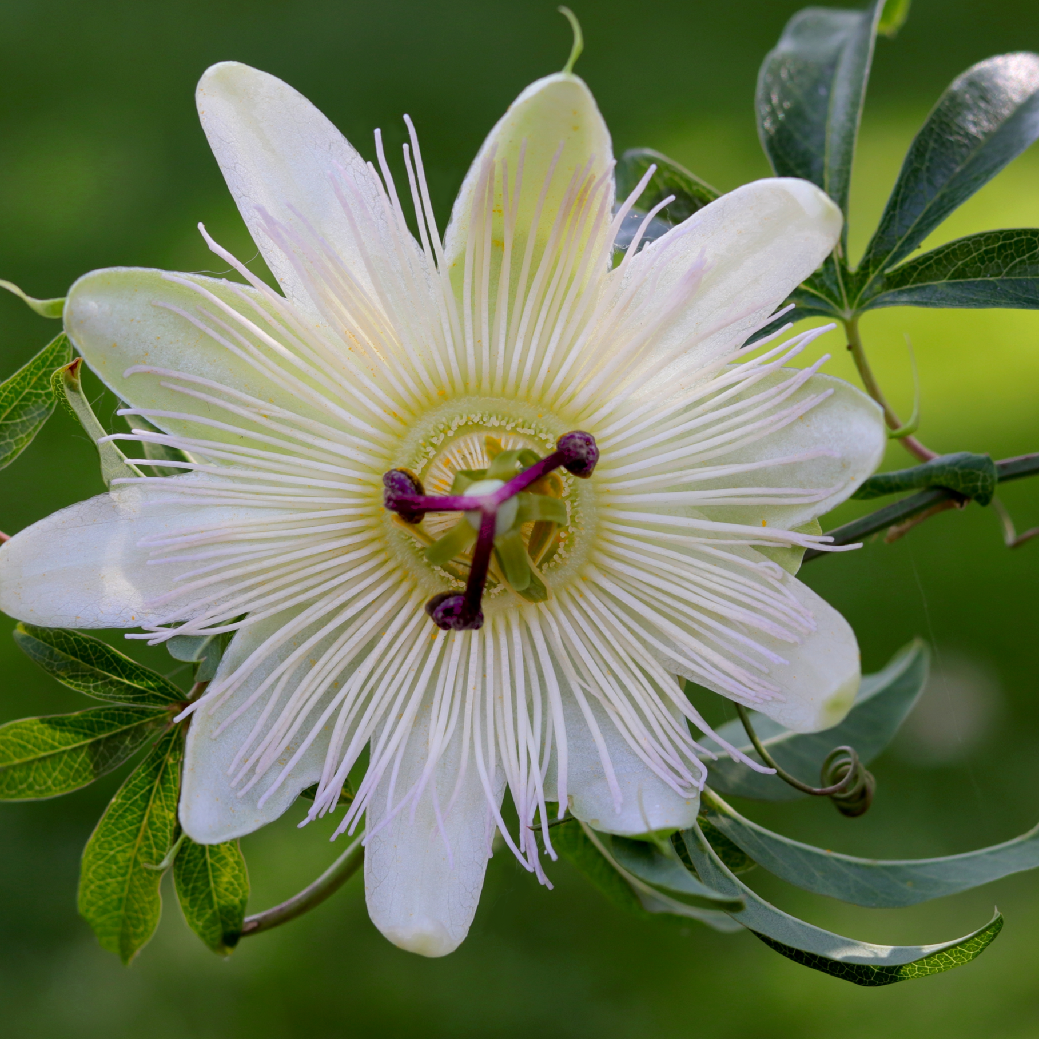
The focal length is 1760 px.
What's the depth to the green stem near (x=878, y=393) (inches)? 8 inches
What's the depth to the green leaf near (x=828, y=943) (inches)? 7 inches
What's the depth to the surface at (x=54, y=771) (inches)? 7 inches
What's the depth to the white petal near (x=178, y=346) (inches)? 7 inches
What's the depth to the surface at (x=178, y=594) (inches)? 7 inches
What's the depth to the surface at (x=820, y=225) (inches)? 6 inches
